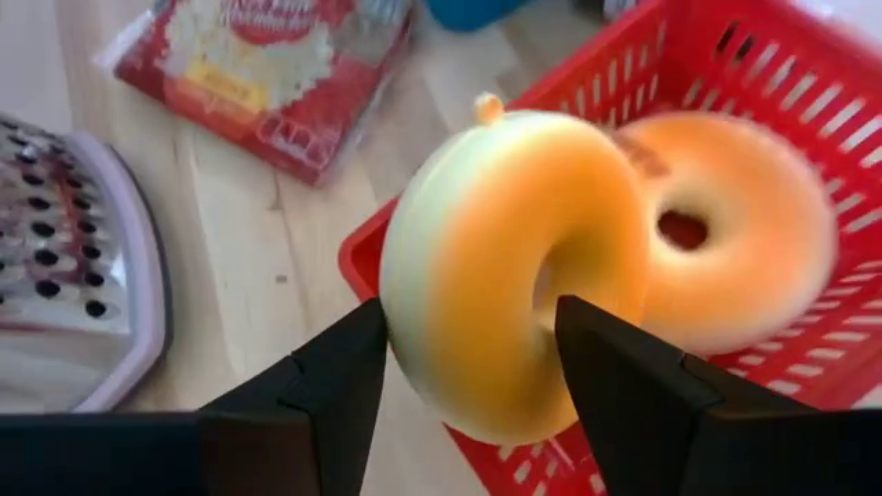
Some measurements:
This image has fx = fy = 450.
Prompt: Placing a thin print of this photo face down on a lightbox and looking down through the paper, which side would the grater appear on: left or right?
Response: right

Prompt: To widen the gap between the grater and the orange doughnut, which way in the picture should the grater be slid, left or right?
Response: left

